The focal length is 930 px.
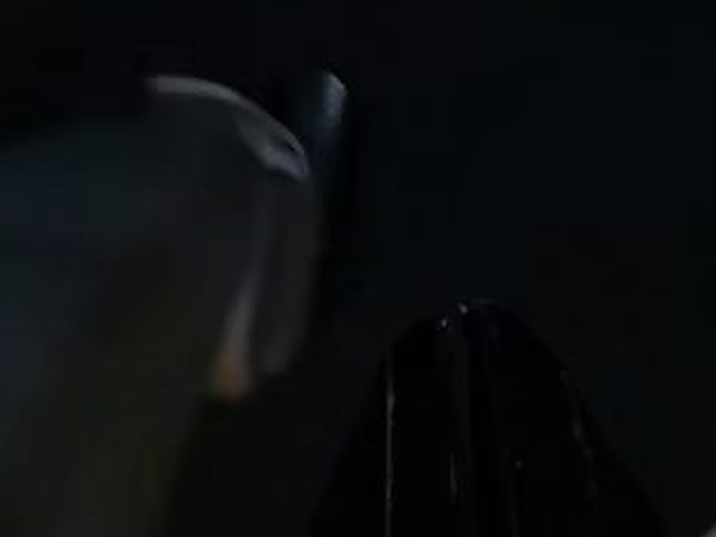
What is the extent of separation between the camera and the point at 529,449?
8.1 cm

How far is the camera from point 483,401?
0.287 ft

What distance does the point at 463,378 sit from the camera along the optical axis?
9.2 cm

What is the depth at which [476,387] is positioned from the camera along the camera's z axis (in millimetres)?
90
